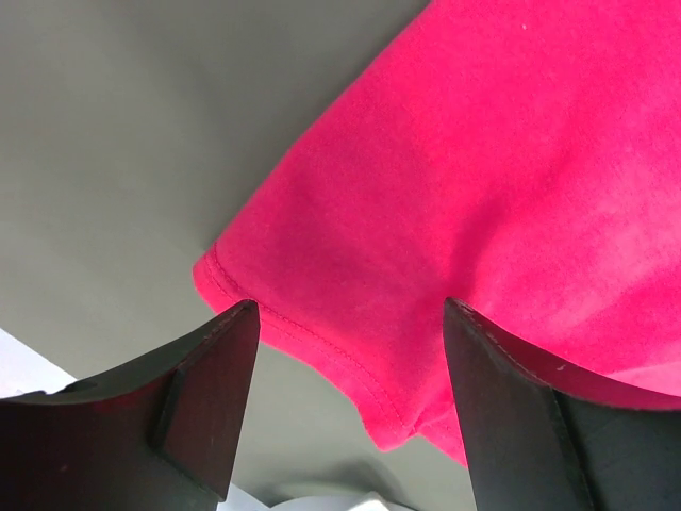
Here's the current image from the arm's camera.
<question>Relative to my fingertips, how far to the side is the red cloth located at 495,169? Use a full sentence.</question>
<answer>The arm's lateral step to align the jaws with the red cloth located at 495,169 is 4.3 cm right.</answer>
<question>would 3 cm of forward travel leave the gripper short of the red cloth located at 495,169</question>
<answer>No</answer>
